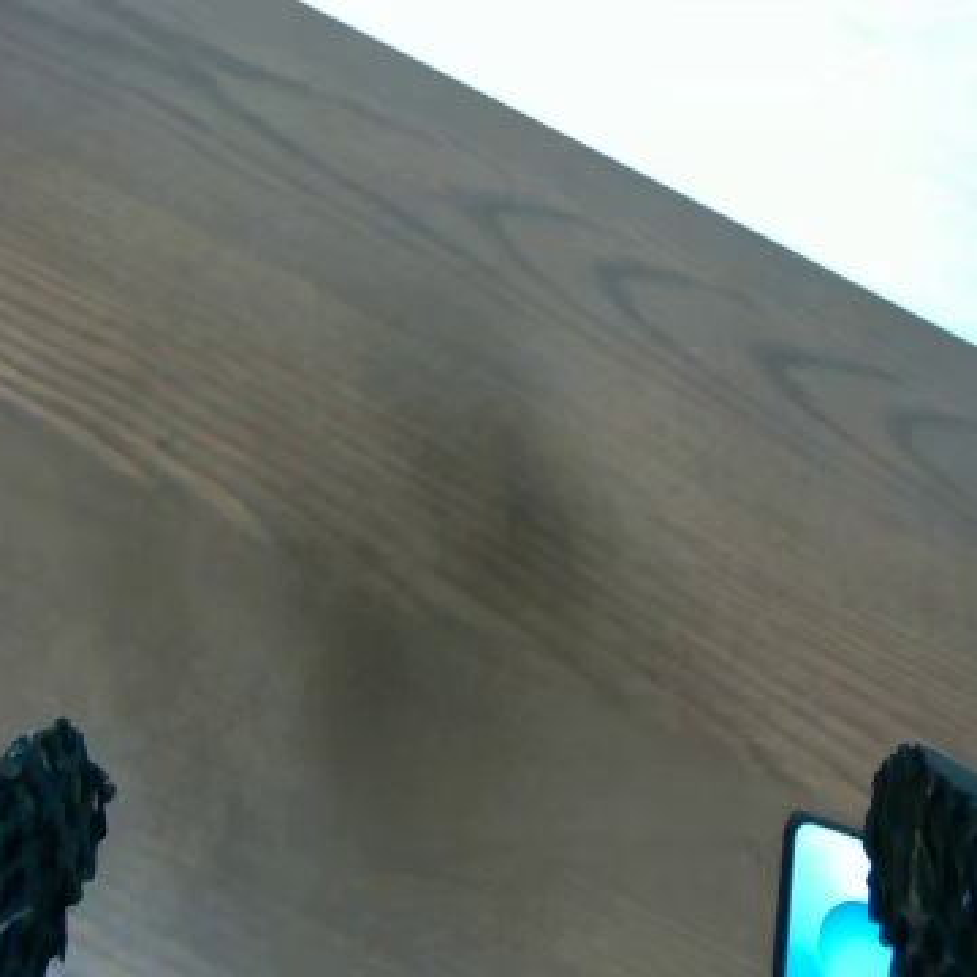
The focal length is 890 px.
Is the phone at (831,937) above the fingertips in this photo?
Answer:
no
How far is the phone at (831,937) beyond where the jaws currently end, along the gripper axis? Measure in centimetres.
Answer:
approximately 18.6 centimetres
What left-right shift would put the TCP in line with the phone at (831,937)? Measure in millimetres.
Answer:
right 152 millimetres
